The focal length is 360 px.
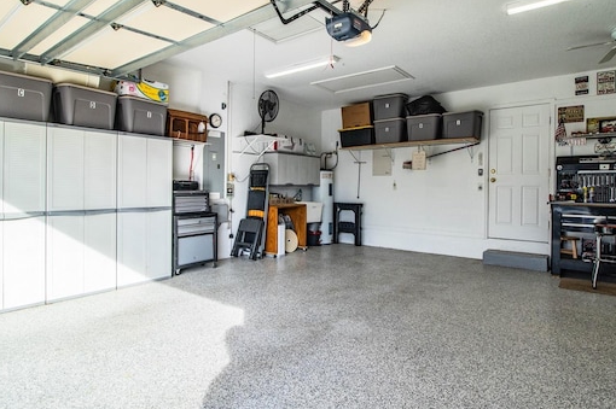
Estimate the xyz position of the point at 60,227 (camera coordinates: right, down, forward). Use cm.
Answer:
(-262, 24, 387)

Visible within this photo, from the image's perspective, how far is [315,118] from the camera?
812 cm

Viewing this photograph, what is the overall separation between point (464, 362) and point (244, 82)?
531 centimetres

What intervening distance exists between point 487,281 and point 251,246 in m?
3.53

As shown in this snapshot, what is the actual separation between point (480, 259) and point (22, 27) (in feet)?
21.9

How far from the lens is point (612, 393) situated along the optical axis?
217 centimetres

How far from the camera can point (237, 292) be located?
4.19 metres

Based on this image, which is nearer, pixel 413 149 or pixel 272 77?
pixel 272 77

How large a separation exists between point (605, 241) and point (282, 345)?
508cm

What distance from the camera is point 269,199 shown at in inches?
261

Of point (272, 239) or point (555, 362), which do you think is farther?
point (272, 239)

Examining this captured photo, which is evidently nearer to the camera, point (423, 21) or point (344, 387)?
point (344, 387)

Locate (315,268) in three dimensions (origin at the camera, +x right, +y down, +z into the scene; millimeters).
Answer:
(127, 961, 5428)

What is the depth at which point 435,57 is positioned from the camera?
4.73 m

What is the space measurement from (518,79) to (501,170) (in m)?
1.51

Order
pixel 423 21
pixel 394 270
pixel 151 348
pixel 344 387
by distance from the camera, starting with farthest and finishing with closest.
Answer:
1. pixel 394 270
2. pixel 423 21
3. pixel 151 348
4. pixel 344 387

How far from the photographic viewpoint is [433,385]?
2264 millimetres

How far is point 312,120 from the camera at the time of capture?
8010 mm

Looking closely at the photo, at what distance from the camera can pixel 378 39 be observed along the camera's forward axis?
13.6ft

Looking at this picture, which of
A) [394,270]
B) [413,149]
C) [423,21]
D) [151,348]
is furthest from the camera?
[413,149]

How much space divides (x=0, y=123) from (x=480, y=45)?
208 inches

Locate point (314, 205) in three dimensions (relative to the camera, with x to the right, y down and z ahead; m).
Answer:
(0.15, 0.02, 7.27)

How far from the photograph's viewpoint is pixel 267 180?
6.06 metres
